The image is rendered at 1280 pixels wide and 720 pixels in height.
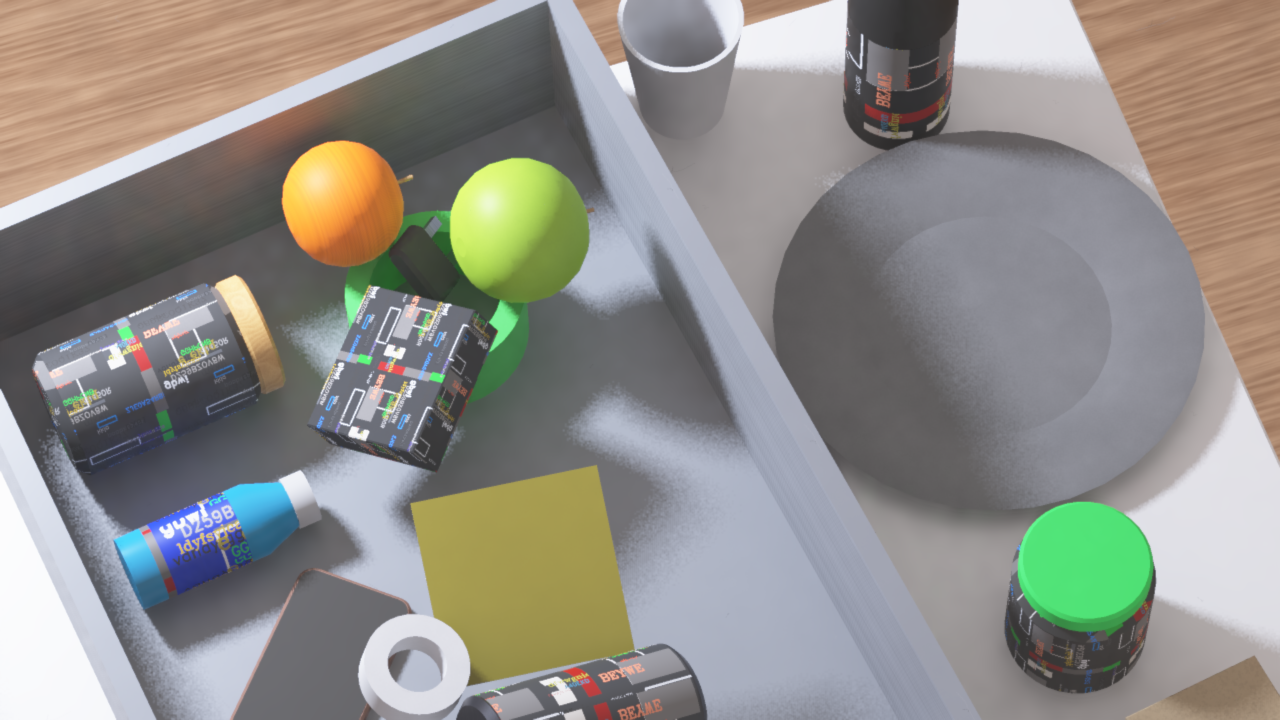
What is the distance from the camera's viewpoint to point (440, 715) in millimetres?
2319

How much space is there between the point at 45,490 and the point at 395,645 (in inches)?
8.26

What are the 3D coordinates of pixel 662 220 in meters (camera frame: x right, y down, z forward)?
(0.013, -0.078, 2.452)

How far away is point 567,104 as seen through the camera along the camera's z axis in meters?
2.565

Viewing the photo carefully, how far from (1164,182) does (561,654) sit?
3.726 ft

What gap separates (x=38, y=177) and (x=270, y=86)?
19.4cm

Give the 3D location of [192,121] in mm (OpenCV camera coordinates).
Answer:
(-348, -185, 3397)

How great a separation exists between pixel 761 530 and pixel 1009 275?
8.60 inches

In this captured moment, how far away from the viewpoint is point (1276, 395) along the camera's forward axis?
3.267 m

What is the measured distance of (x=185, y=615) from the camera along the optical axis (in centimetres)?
245.0

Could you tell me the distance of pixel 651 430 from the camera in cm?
249.9

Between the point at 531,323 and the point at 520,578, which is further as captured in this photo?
the point at 531,323

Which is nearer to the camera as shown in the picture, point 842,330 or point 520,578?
point 520,578

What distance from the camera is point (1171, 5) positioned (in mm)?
3429

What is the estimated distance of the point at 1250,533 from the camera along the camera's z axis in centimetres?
246.4

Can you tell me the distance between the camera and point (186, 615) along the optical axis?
8.038ft
